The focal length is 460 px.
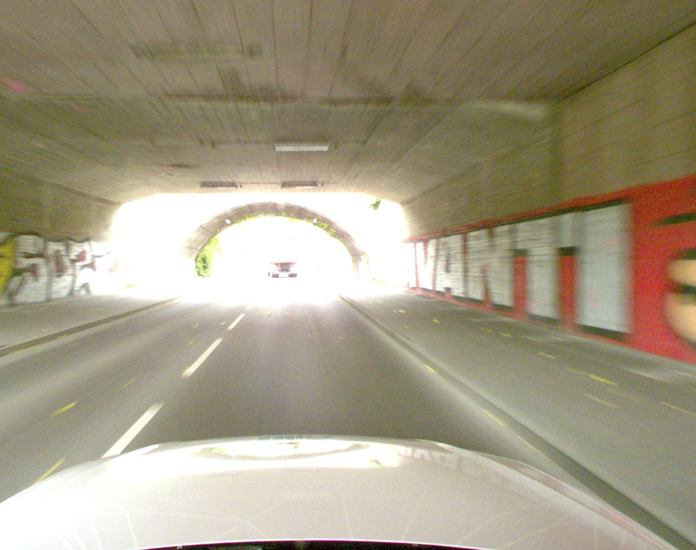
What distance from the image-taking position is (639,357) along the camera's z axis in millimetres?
7394

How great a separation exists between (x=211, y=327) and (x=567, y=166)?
8384 millimetres

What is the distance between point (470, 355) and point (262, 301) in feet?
38.6

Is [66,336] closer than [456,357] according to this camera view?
No

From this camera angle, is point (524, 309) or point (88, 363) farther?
point (524, 309)

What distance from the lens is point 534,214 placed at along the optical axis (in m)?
11.1

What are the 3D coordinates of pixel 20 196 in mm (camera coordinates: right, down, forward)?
(-10281, -2406, 13100)

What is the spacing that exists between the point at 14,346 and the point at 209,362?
12.9ft

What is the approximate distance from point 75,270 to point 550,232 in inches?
640

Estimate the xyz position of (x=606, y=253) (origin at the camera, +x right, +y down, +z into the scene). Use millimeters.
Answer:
(4419, -389, 8739)

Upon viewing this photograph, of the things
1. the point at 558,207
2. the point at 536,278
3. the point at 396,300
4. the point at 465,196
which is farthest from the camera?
the point at 396,300

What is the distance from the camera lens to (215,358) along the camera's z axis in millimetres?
7194

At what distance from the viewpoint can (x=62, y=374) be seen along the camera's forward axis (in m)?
5.99

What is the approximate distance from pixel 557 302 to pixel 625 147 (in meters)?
3.31

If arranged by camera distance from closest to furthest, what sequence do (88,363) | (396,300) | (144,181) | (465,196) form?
(88,363) → (465,196) → (396,300) → (144,181)

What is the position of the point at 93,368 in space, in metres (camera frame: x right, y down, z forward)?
(-3.78, 1.37, 6.40)

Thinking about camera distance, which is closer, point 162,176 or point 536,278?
point 536,278

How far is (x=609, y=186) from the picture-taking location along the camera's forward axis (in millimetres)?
8621

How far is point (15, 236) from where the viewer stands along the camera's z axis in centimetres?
1284

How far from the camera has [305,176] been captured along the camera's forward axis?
18.1m

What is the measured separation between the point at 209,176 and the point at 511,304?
1167 centimetres

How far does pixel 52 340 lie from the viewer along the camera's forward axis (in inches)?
341

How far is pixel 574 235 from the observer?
965 centimetres
